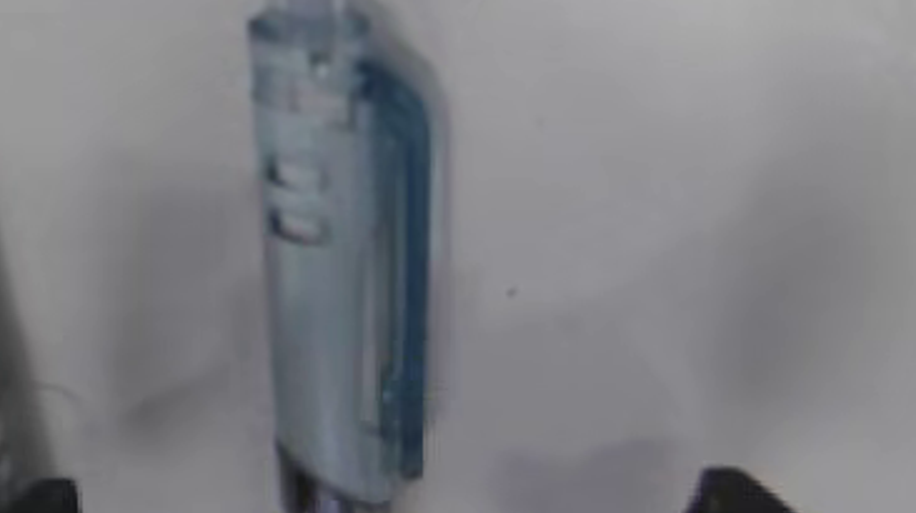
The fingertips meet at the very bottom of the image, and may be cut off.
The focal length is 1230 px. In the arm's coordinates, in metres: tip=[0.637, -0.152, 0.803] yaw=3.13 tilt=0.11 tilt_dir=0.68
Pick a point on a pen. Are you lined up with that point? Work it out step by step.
Pen: at (341, 126)
Going straight down, the gripper lands at: (377, 500)
Gap right in the image ≈ -0.003 m
Gap up in the image ≈ 0.039 m
Image right, in the arm's axes = (cos(yaw), sin(yaw)) = (cos(3.13), sin(3.13)) = (-1.000, 0.012)
Image up, in the arm's axes = (-sin(yaw), cos(yaw)) = (-0.012, -1.000)
Move = gap right · image right + gap up · image up = -0.003 · (-1.000, 0.012) + 0.039 · (-0.012, -1.000) = (0.003, -0.039) m
Target = tip + move = (0.637, -0.152) + (0.003, -0.039) = (0.640, -0.191) m
Distance to move = √(0.003² + (-0.039)²) = 0.039 m
Lined up (within 0.02 m)? 0.039 ≥ 0.02, so no
